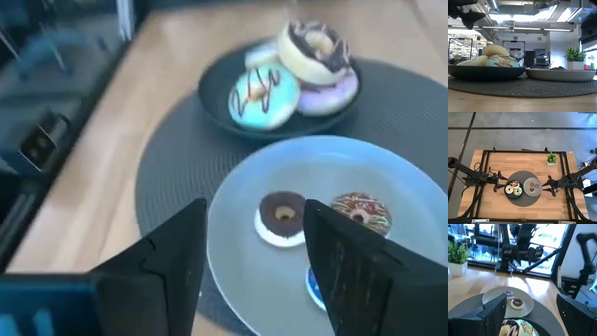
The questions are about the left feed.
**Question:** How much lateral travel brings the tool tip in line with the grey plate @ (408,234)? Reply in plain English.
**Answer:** Taken left-right from the claw, the grey plate @ (408,234) is located 5.1 inches right.

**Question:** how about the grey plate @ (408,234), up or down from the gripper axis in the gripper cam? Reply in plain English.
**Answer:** To be aimed dead at the grey plate @ (408,234), I should move in my camera view down.

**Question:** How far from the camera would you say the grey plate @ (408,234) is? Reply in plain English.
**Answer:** In this image, the depth of the grey plate @ (408,234) is roughly 9.4 inches.

